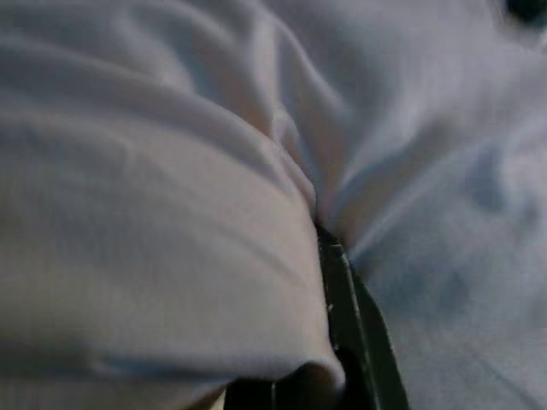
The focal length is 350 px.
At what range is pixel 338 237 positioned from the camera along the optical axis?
0.09m

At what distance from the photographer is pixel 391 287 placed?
8.3 centimetres

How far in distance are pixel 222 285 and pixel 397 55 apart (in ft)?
0.24

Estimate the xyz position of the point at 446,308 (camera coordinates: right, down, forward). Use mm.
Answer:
(39, 24, 81)

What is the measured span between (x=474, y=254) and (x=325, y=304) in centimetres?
4.4

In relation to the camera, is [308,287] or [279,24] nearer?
[308,287]

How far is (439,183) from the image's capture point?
0.297 feet

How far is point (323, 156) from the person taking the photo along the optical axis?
0.09m

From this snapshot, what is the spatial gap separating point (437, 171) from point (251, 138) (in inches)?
1.98

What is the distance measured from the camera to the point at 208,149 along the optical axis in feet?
0.23

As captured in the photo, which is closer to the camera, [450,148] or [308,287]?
[308,287]

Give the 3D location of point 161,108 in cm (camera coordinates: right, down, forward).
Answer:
(-2.3, -1.9, 6.9)

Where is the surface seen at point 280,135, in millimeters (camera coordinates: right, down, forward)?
(1, -17, 85)

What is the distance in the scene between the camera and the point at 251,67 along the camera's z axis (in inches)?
3.34

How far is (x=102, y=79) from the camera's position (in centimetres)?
7.1

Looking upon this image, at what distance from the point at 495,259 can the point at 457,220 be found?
0.041 feet

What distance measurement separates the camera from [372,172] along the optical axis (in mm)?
88

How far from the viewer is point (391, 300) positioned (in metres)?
0.08
